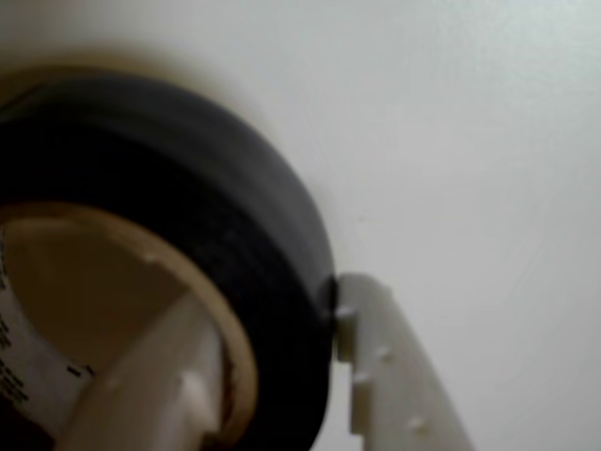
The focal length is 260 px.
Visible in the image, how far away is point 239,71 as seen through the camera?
0.093m

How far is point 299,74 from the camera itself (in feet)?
0.306

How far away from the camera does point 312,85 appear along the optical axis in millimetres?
95

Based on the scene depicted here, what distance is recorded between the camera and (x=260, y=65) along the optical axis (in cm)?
9.2

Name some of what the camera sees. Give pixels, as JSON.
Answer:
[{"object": "black tape roll", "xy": [227, 202]}]

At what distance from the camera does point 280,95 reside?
0.096 m
